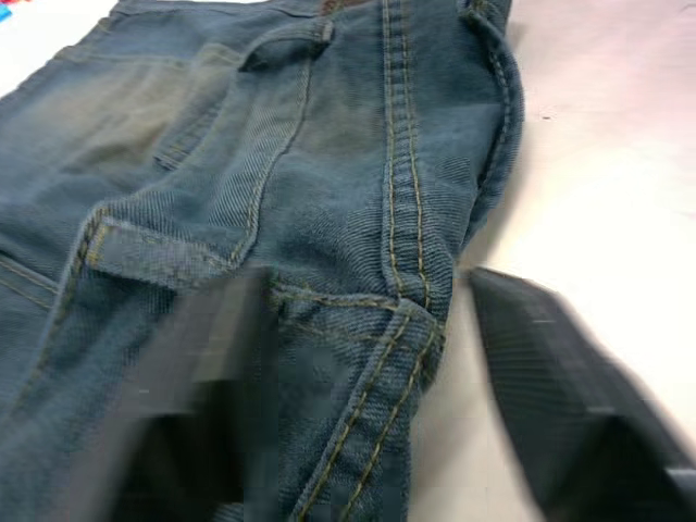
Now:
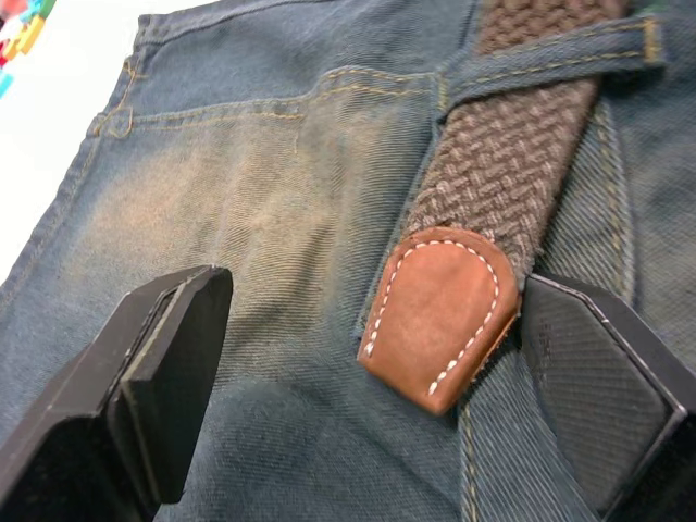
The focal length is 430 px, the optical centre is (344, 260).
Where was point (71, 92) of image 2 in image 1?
[52, 31]
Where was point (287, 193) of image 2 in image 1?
[159, 102]
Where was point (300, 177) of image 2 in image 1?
[173, 99]
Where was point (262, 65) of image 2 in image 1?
[182, 40]
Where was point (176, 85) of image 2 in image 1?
[127, 41]
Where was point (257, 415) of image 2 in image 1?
[90, 184]
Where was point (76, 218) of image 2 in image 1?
[25, 104]
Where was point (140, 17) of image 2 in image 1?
out of view
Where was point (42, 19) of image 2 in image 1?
out of view
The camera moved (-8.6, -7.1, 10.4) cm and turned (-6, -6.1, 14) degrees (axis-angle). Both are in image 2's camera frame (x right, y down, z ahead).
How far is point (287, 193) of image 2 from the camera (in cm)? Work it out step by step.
Same point in image 1: (159, 102)
Lens distortion: small
Corrected for the turn = (159, 102) rotated by (6, 6.1, -14) degrees = (167, 102)
Shift in x = 167 - 287 = -120 px
Pixels from centre = 167 - 344 = -177 px
Depth = (focal length * move right - pixels from centre * move ahead) / shift = (430 * (-8.6) - (-177) * 10.4) / (-120) = (-3698 - (-1840.8)) / (-120) = -1857.2 / (-120) = 15.5 cm
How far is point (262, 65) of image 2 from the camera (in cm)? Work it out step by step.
Same point in image 1: (182, 40)
Lens distortion: small
Corrected for the turn = (182, 40) rotated by (6, 6.1, -14) degrees = (171, 33)
Shift in x = 171 - 262 = -91 px
Pixels from centre = 171 - 344 = -173 px
Depth = (focal length * move right - pixels from centre * move ahead) / shift = (430 * (-8.6) - (-173) * 10.4) / (-91) = (-3698 - (-1799.2)) / (-91) = -1898.8 / (-91) = 20.9 cm
